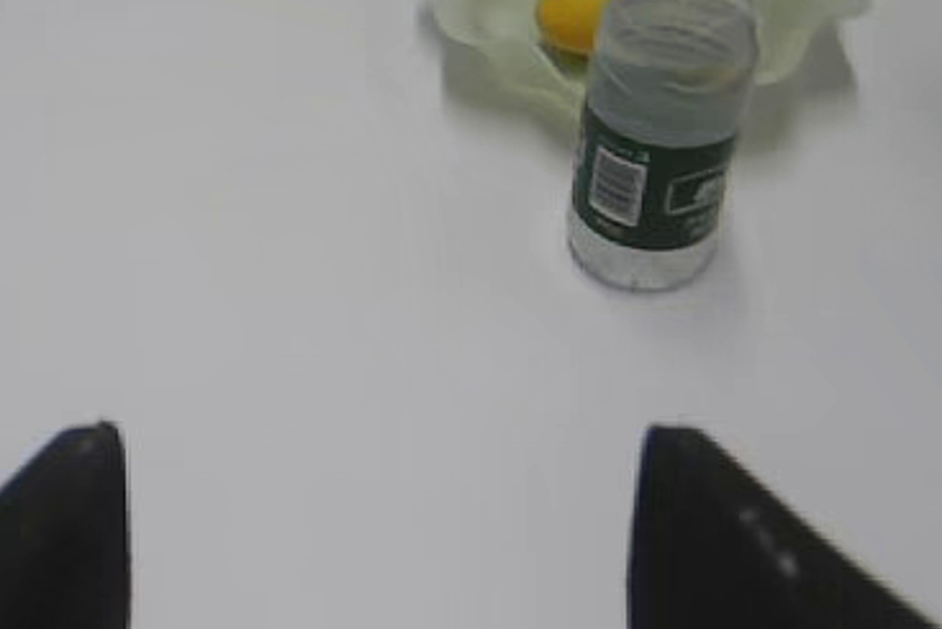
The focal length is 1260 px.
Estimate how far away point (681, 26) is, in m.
0.432
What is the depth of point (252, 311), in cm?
49.6
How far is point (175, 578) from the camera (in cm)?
41.1
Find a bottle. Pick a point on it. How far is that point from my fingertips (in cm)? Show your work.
Where the fingertips would meet: at (378, 548), depth ≈ 12.0 cm
Bottle: at (676, 50), depth ≈ 43.3 cm
Ahead = object depth - fingertip depth = 43.3 - 12.0 = 31.3 cm
Right of the fingertips ≈ 10.9 cm
Down from the fingertips ≈ -7.8 cm
Total distance = √(ahead² + right² + down²) = √(31.3² + 10.9² + (-7.8)²) = 34.0 cm
